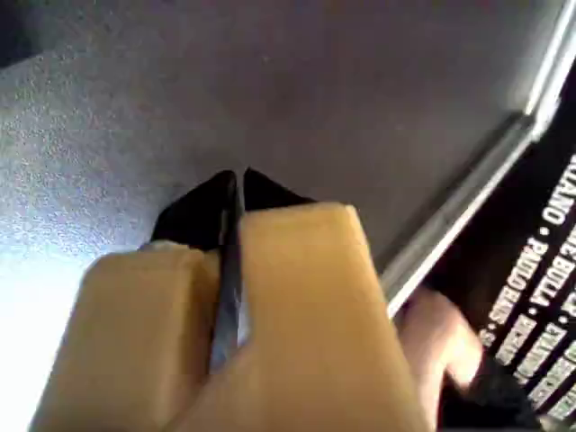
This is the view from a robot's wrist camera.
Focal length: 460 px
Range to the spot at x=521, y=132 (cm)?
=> 51.1 cm
